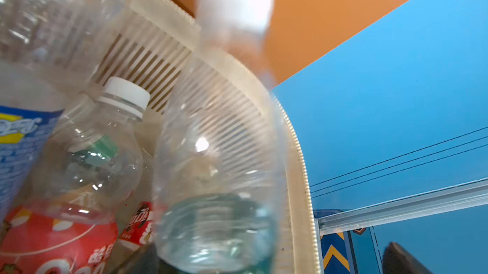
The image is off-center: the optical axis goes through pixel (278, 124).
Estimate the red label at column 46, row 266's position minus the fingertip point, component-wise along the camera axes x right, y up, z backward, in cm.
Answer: (-12.0, -2.1, -3.3)
